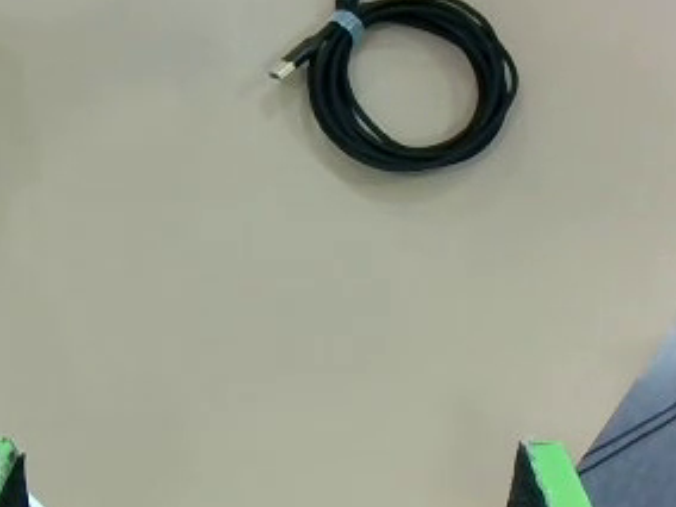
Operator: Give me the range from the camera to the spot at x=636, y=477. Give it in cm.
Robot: Looks like 145.6 cm.
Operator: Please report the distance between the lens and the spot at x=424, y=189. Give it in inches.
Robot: About 20.2 in from the camera.
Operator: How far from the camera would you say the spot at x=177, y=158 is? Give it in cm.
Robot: Close to 49.4 cm.
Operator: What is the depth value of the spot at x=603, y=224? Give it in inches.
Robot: Its depth is about 20.7 in.
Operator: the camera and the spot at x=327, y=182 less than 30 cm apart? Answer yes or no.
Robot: no
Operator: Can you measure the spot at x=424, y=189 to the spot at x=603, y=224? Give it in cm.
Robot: They're about 11.8 cm apart.
